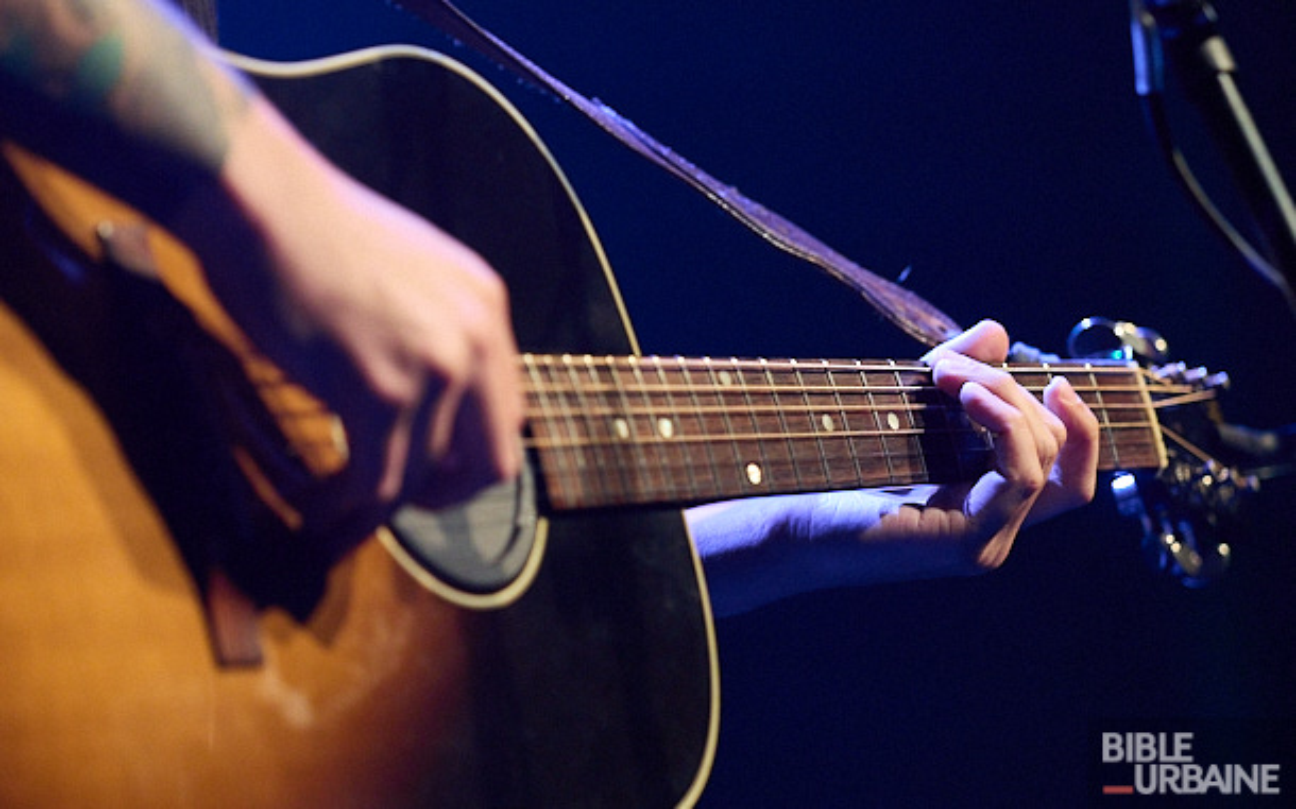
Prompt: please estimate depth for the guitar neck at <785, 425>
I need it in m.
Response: The distance between the lens and the guitar neck at <785, 425> is 0.963 m.

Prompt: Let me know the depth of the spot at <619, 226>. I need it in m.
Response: The z-distance from the camera to the spot at <619, 226> is 1.435 m.

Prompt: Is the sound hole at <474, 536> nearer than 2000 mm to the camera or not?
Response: Yes.

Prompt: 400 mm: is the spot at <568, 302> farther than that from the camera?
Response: Yes.

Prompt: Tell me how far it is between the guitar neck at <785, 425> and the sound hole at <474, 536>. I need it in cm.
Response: The Euclidean distance from the guitar neck at <785, 425> to the sound hole at <474, 536> measures 22.2 cm.

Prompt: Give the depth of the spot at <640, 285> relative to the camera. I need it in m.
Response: The spot at <640, 285> sits 1.441 m from the camera.

